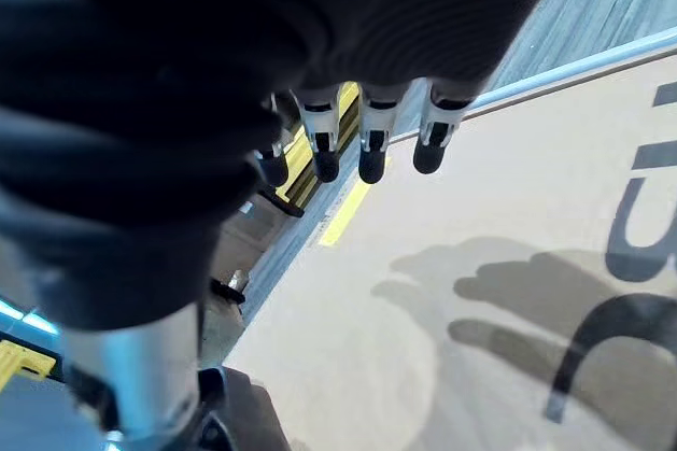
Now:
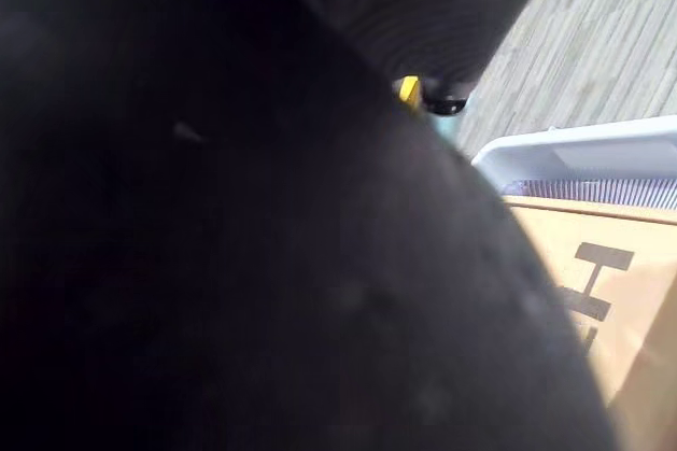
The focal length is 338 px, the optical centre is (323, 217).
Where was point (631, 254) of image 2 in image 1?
out of view
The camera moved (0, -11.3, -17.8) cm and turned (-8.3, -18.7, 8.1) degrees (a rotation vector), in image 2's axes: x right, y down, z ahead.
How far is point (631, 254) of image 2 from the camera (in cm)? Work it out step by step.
Same point in image 1: out of view, so can't triangulate
Estimated depth ~ 26.6 cm
